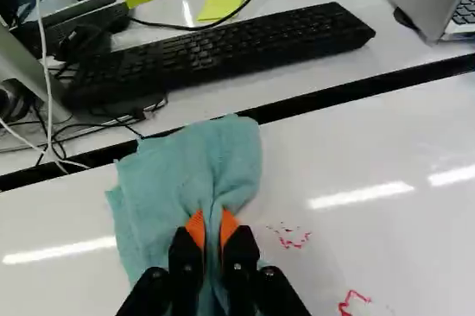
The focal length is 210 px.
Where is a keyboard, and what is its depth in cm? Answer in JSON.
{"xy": [229, 51], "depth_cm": 28.6}
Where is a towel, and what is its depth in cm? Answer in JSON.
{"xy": [178, 173], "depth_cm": 21.2}
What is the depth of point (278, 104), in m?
0.27
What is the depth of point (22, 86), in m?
0.27
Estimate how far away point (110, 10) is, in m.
0.48
